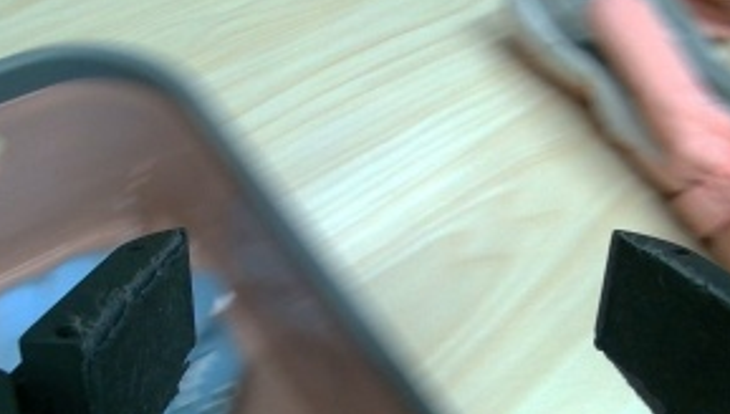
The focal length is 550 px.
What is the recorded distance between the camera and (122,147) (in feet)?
0.61

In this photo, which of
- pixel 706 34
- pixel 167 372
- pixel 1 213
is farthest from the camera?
pixel 706 34

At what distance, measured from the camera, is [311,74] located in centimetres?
28.4

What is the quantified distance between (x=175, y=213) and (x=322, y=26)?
0.14 m

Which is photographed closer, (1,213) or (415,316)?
(1,213)

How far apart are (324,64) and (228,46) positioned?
0.05 metres

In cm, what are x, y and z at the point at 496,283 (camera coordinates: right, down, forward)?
(5.8, 3.4, 24.4)

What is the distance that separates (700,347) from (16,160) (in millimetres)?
186

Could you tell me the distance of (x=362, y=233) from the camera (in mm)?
243

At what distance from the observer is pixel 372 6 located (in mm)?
320

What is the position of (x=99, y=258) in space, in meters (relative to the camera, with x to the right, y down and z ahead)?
(-0.104, 0.020, 0.209)

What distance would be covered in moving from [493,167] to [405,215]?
57 millimetres

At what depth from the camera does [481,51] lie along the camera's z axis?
0.32 m

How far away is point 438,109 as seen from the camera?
289 millimetres

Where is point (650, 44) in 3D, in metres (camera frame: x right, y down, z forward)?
(0.137, -0.078, 0.270)

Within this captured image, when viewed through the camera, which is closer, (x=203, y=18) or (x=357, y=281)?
(x=357, y=281)

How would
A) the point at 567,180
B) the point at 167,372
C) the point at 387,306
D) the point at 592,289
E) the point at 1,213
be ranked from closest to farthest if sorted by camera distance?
the point at 167,372 < the point at 1,213 < the point at 387,306 < the point at 592,289 < the point at 567,180

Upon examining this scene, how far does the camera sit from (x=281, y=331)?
0.20m

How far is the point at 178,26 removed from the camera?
28.4cm

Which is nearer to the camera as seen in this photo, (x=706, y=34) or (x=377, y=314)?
(x=377, y=314)

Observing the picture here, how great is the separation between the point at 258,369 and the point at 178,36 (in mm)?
177

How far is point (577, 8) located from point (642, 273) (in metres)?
0.25

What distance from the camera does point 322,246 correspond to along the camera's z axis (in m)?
0.24
